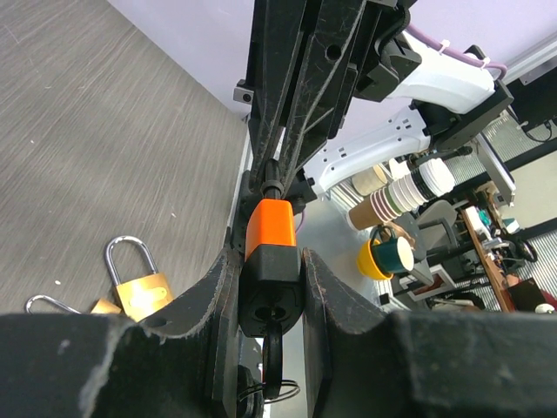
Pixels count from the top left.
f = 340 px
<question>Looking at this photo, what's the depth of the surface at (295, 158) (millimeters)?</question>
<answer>Roughly 181 millimeters.</answer>
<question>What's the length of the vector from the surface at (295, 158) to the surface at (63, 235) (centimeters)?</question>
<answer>About 31.9 centimeters.</answer>
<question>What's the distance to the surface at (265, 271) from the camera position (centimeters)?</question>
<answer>I'd say 11.5 centimeters.</answer>
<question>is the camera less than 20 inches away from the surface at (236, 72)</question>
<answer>no</answer>
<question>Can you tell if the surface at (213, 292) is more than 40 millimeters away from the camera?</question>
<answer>yes</answer>
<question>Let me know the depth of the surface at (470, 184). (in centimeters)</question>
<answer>About 451.2 centimeters.</answer>
